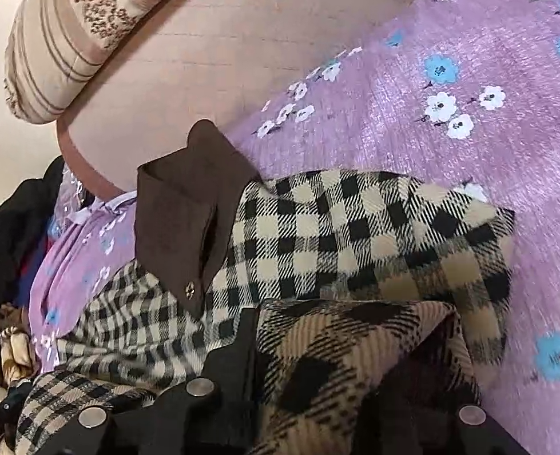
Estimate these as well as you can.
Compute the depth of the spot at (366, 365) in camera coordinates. 79 millimetres
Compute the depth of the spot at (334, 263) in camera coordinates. 185 millimetres
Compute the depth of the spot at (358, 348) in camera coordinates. 83 millimetres
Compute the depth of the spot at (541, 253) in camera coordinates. 126 millimetres
